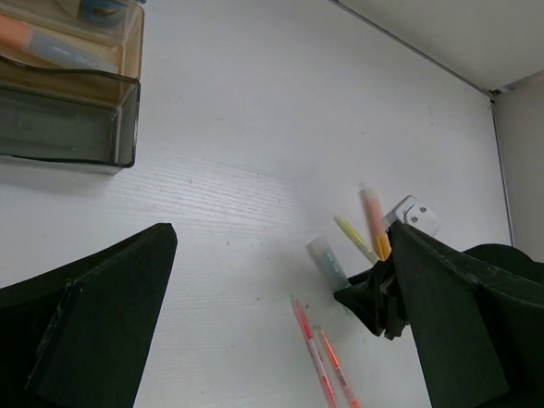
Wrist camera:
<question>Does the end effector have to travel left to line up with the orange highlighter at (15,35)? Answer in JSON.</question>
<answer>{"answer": true}</answer>
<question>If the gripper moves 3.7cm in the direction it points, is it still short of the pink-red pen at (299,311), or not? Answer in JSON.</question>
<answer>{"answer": true}</answer>
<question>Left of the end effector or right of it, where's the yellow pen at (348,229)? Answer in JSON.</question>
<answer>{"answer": "right"}</answer>
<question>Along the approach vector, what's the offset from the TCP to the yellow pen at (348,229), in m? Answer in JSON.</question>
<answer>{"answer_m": 0.200}</answer>
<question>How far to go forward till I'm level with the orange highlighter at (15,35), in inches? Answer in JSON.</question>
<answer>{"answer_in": 8.6}</answer>
